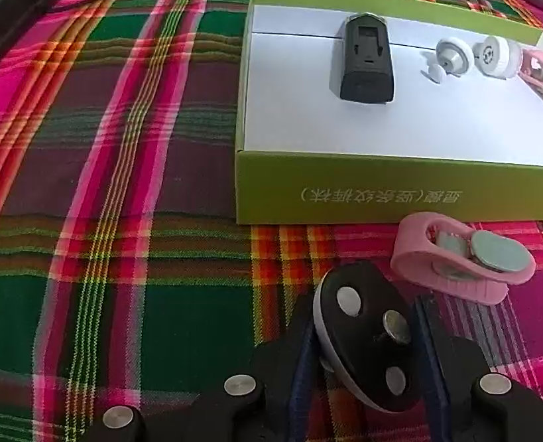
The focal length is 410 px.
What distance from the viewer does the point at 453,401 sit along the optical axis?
2.74 inches

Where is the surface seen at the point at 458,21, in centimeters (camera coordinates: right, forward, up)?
(11.5, 22.0, 13.0)

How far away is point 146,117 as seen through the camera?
0.183m

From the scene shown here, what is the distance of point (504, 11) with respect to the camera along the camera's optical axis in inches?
12.78

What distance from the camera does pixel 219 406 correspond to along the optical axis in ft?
0.254

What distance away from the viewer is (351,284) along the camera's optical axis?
11.3 cm

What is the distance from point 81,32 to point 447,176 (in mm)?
245

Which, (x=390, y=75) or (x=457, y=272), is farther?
(x=390, y=75)

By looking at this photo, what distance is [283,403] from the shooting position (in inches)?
3.04

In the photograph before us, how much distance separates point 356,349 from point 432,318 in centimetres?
2.2

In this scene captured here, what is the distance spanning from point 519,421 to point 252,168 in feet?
0.323

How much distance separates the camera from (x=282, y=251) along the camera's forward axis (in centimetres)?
14.4

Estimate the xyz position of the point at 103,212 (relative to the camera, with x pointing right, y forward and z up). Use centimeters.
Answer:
(-6.7, 15.1, 0.3)

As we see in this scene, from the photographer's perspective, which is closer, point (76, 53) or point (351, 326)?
point (351, 326)

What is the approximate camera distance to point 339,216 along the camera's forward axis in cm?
14.5

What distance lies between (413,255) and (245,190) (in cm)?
5.8

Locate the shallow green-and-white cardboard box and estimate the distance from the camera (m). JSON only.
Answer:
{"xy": [433, 197], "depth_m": 0.137}
